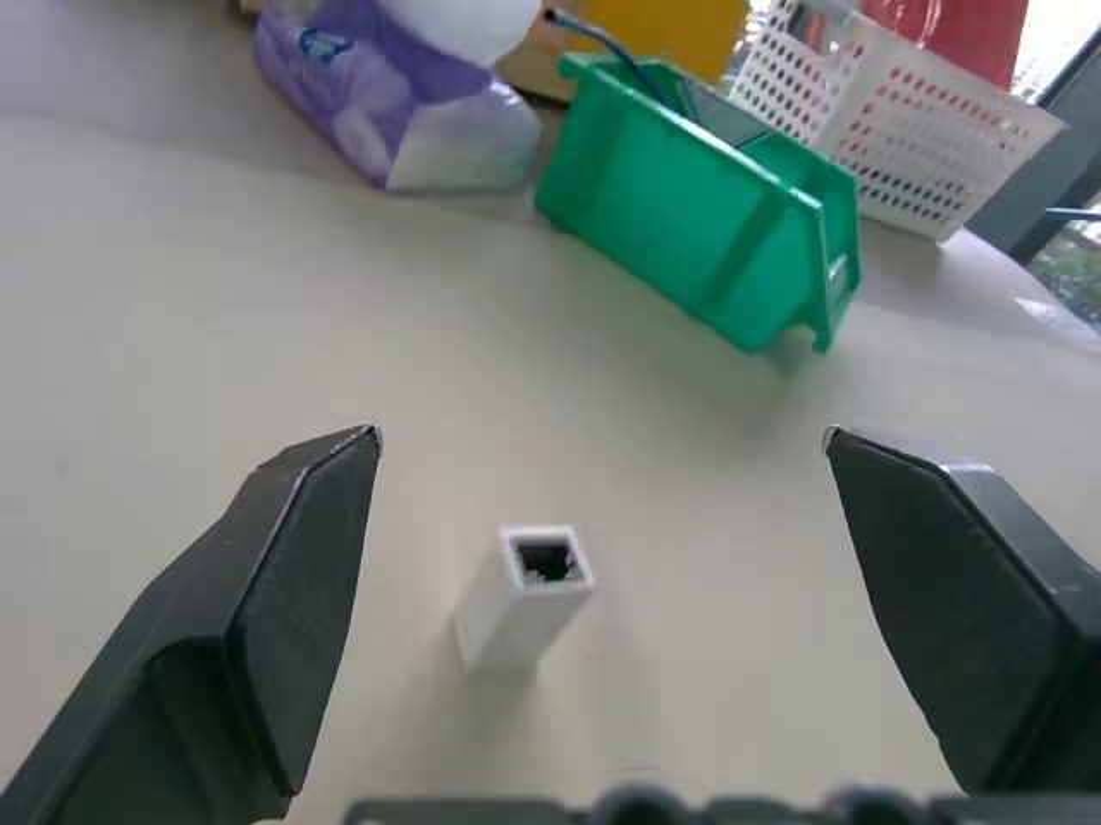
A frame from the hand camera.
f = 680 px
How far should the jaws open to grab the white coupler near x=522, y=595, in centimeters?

Looks like 2.4 centimeters.

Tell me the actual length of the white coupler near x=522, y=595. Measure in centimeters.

I'd put the white coupler near x=522, y=595 at 4.1 centimeters.

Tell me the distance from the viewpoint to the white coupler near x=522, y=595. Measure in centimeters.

Close to 14.4 centimeters.

